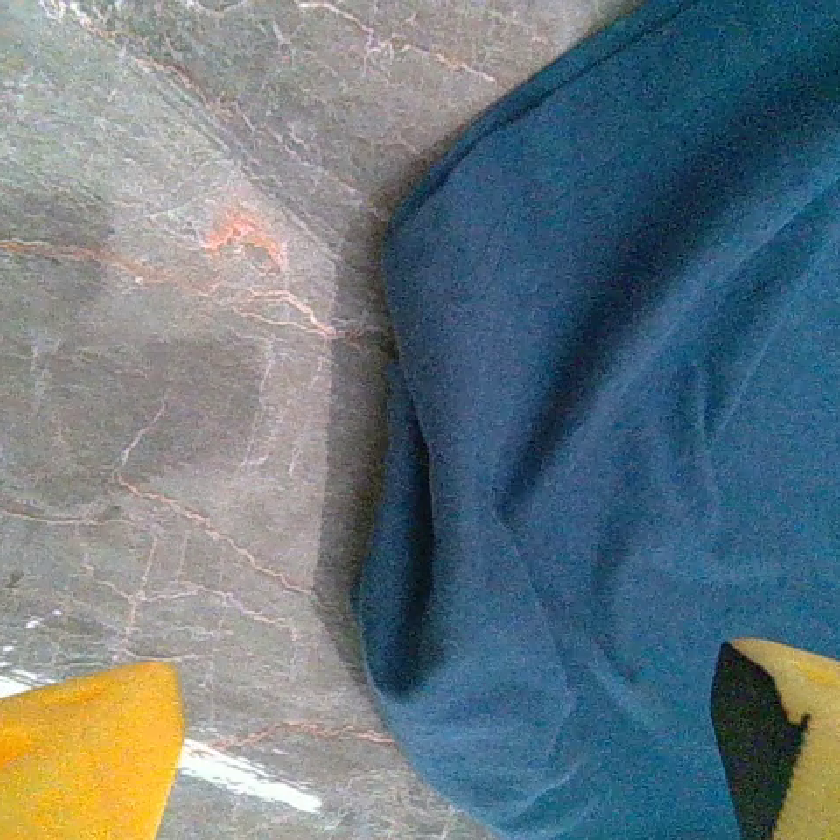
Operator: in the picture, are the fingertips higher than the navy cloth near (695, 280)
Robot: no
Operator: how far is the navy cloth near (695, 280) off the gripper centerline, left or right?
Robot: right 7.7 centimeters
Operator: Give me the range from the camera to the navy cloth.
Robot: 21.1 centimeters
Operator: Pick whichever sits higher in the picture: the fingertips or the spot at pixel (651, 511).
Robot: the spot at pixel (651, 511)
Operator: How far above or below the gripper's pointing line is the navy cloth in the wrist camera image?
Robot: up 1.9 centimeters
